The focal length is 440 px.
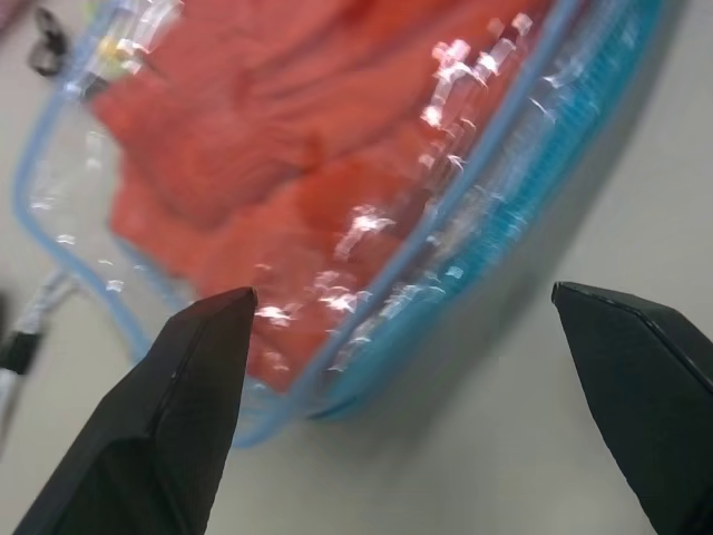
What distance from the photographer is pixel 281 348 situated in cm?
12.0

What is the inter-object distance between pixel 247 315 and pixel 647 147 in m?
0.107

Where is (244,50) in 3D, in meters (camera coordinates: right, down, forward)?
(-0.039, -0.075, 0.150)

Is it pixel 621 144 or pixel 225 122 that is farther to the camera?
pixel 225 122

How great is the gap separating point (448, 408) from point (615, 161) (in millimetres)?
81

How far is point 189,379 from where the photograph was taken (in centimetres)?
6.4

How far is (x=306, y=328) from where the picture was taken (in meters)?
0.118

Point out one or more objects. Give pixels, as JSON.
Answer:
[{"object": "clear plastic pouch", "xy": [368, 324]}]

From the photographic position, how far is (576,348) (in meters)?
0.090

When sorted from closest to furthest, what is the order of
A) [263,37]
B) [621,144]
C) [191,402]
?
[191,402] → [621,144] → [263,37]

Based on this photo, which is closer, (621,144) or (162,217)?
(621,144)

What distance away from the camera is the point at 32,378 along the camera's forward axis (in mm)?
258

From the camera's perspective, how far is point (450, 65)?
0.372ft

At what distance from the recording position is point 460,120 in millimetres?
112

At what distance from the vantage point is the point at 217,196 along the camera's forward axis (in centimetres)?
15.0

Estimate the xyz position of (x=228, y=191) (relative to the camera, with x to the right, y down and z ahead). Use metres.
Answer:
(-0.043, -0.026, 0.148)

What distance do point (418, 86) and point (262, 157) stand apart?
0.177 feet

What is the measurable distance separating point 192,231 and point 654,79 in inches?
5.77
